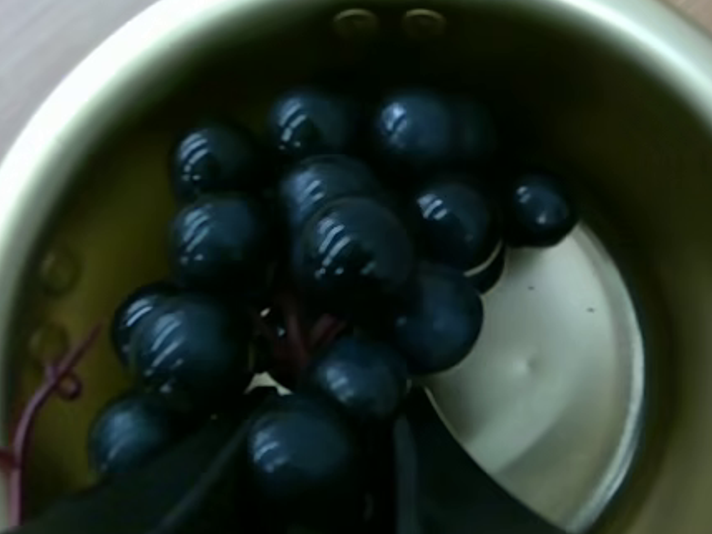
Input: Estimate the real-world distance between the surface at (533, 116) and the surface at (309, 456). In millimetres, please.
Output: 94 mm
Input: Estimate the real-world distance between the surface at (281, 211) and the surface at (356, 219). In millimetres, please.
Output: 20 mm
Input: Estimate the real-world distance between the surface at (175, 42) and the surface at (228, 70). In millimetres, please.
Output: 12 mm
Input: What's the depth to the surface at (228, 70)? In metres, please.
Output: 0.13 m
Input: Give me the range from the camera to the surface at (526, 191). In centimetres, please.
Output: 14 cm
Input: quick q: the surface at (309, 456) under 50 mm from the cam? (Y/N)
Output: N
